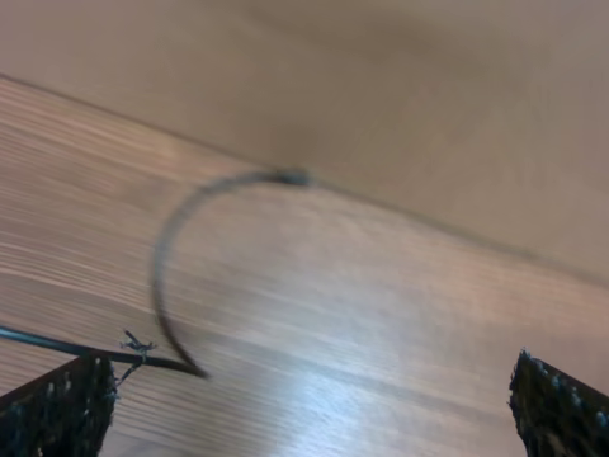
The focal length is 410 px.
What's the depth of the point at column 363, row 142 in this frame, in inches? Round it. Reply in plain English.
About 14 in.
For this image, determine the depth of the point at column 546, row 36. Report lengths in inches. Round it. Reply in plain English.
It's roughly 9 in from the lens.
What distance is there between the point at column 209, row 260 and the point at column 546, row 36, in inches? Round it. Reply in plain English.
The distance is about 12 in.
